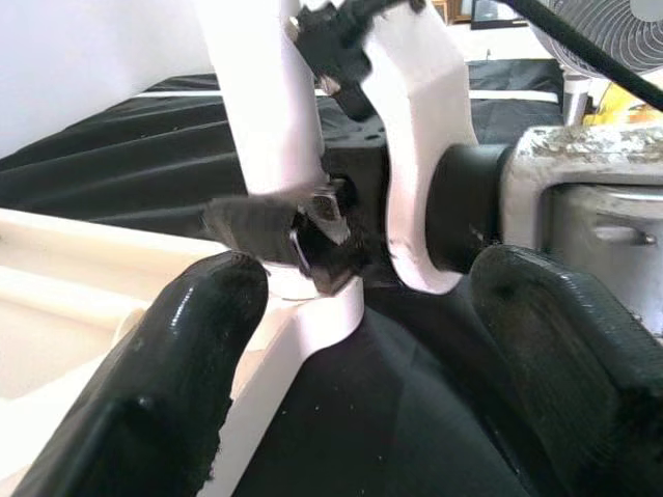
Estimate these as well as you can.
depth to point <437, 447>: 8.0 in
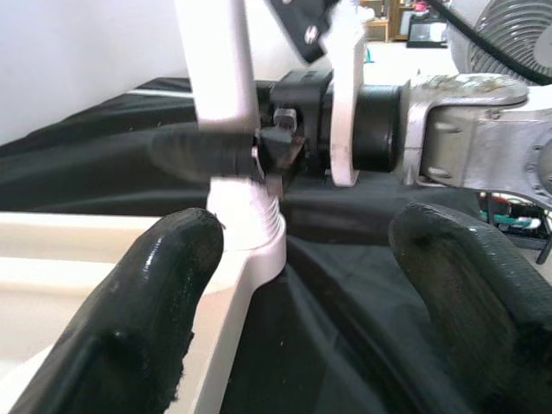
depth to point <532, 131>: 5.9 in
